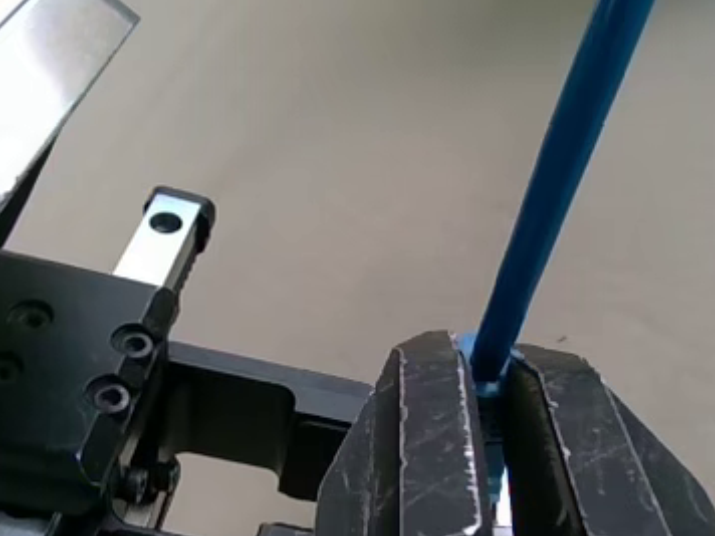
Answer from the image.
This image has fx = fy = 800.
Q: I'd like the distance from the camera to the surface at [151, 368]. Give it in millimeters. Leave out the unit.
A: 118
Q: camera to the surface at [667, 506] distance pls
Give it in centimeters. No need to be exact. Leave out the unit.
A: 7
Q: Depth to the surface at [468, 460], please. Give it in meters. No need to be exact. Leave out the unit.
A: 0.07
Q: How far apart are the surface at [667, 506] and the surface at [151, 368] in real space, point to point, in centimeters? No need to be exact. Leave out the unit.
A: 8
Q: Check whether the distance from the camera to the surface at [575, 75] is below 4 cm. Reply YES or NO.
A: NO.
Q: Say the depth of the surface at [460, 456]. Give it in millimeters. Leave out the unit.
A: 70
